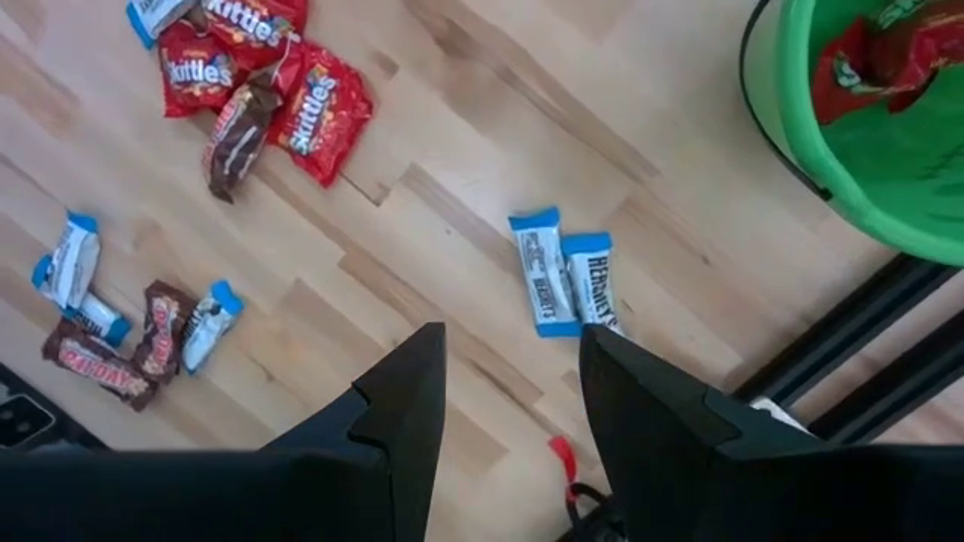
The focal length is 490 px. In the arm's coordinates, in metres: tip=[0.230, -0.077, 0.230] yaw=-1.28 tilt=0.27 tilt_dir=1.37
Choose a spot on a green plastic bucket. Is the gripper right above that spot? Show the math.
Green plastic bucket: at (878, 163)
Spot straight below the gripper: (579, 218)
Offset right in the picture ≈ 0.167 m
Offset up in the picture ≈ 0.040 m
Picture right, in the arm's axes = (cos(yaw), sin(yaw)) = (cos(-1.28), sin(-1.28)) = (0.287, -0.958)
Picture up, in the arm's axes = (-sin(yaw), cos(yaw)) = (0.958, 0.287)
Move = offset right * picture right + offset up * picture up = 0.167 * (0.287, -0.958) + 0.040 * (0.958, 0.287) = (0.086, -0.149) m
Goal = tip + move = (0.230, -0.077) + (0.086, -0.149) = (0.316, -0.226) m
Length of the move = sqrt(0.086^2 + (-0.149)^2) = 0.172 m
Lined up (within 0.02 m)? 0.172 >= 0.02, so no
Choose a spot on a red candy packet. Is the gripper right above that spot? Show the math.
Red candy packet: at (326, 112)
Spot straight below the gripper: (579, 218)
Offset right in the picture ≈ -0.174 m
Offset up in the picture ≈ 0.071 m
Picture right, in the arm's axes = (cos(yaw), sin(yaw)) = (cos(-1.28), sin(-1.28)) = (0.287, -0.958)
Picture up, in the arm's axes = (-sin(yaw), cos(yaw)) = (0.958, 0.287)
Move = offset right * picture right + offset up * picture up = -0.174 * (0.287, -0.958) + 0.071 * (0.958, 0.287) = (0.018, 0.187) m
Goal = tip + move = (0.230, -0.077) + (0.018, 0.187) = (0.248, 0.110) m
Length of the move = sqrt(0.018^2 + 0.187^2) = 0.188 m
Lined up (within 0.02 m)? 0.188 >= 0.02, so no
